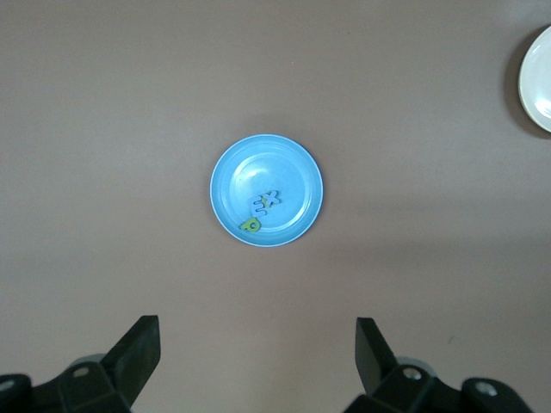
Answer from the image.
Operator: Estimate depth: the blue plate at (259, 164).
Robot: 23.8 inches
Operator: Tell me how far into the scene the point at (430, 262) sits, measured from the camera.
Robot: 24.7 inches
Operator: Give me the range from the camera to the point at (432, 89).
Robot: 23.4 inches
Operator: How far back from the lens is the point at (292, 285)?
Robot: 25.0 inches
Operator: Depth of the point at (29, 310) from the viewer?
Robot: 25.4 inches
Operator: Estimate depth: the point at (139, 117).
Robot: 23.8 inches
